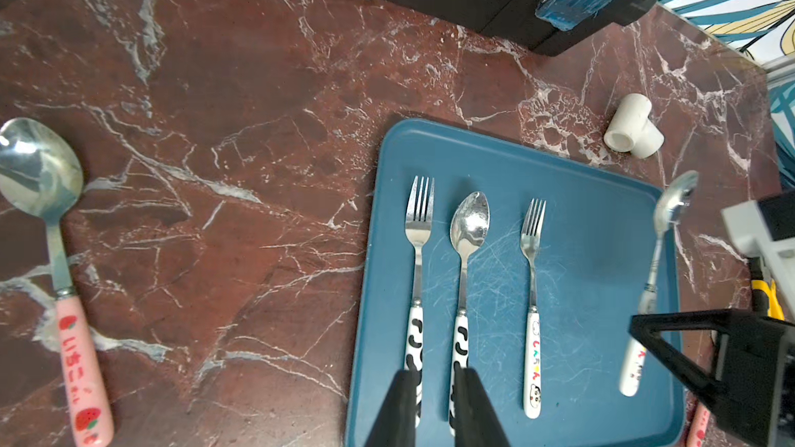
What is the two-direction offset between the gripper axis and the blue tray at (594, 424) (centimetres)? right: 15.7 centimeters, then down: 26.1 centimeters
How far is the blue tray beyond where the jaws currently end, along the gripper axis (centimetres)? roughly 14.2 centimeters
The pink strawberry handle at (91, 417) — how much sideways and how much up or down to line up (centimetres)? left: 18.9 centimeters, then down: 10.3 centimeters
How far should I advance the hand so its fingertips are level with the pink strawberry handle at (91, 417) (centimetres)? roughly 5.3 centimeters
how far in front of the tool tip is the fork at (535, 210), along the approach
Use centimetres. roughly 23.2 centimeters
Figure out whether the spoon at (36, 163) lies left or right of the hand. left
What's the left-right separation from the fingertips to the fork at (535, 210) (centimetres)? right: 10.0 centimeters
